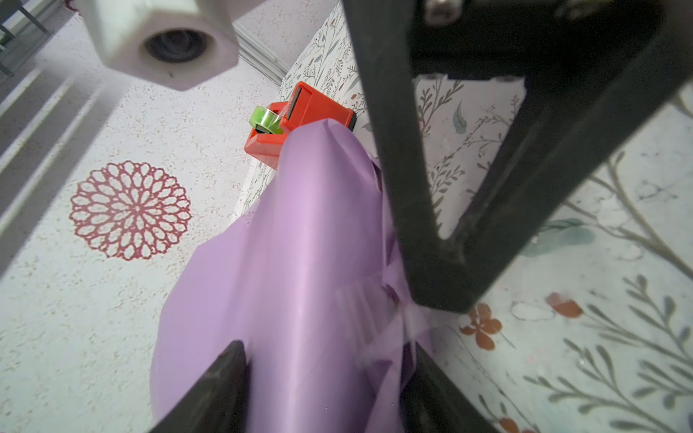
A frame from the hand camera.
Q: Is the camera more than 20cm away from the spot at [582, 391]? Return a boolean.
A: false
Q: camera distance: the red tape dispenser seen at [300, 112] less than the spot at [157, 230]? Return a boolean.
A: true
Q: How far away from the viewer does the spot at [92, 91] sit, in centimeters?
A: 42.9cm
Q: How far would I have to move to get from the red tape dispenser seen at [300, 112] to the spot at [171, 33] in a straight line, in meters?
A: 0.163m
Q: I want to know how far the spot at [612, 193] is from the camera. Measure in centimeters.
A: 8.5cm
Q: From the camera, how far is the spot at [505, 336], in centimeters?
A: 9.3cm
